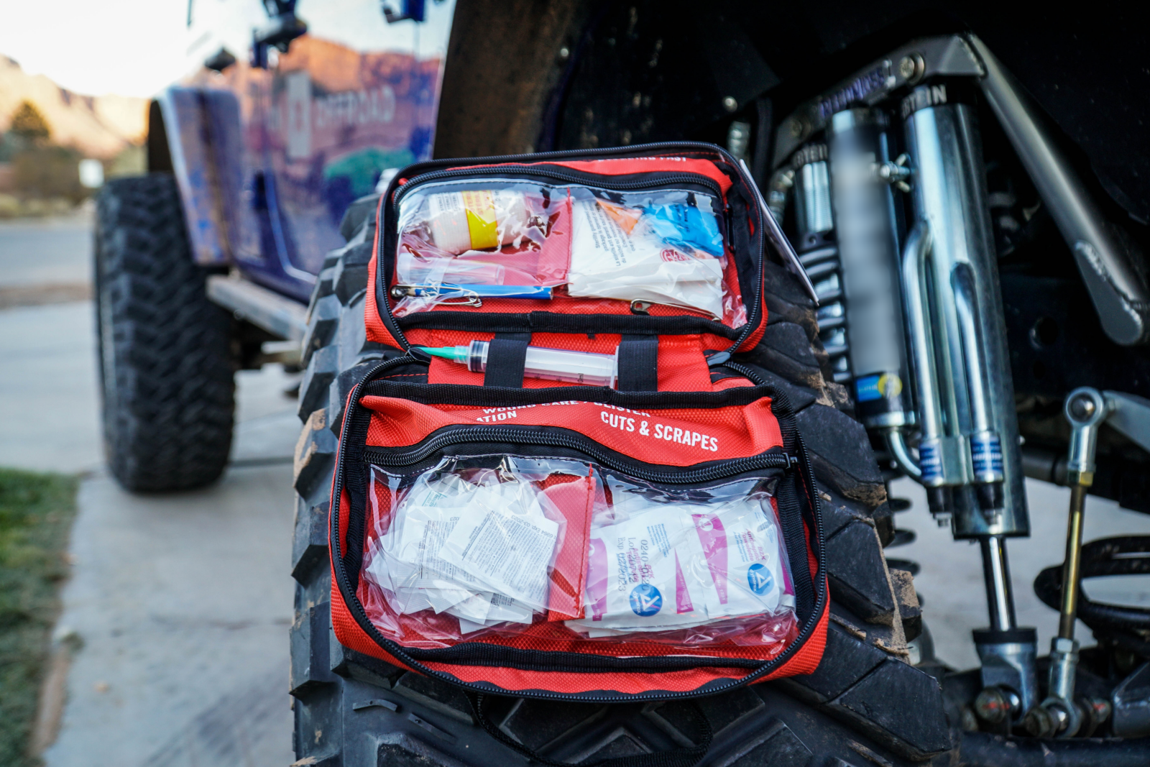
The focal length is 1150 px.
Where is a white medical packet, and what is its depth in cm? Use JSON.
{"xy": [637, 264], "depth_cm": 66.7}
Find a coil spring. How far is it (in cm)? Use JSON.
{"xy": [829, 306], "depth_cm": 76.2}
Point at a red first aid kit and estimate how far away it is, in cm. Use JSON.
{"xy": [569, 466], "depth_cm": 58.9}
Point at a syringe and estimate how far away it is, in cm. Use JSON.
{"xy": [542, 364], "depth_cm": 64.9}
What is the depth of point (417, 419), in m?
0.604
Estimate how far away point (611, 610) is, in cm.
55.5
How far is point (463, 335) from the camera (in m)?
0.664
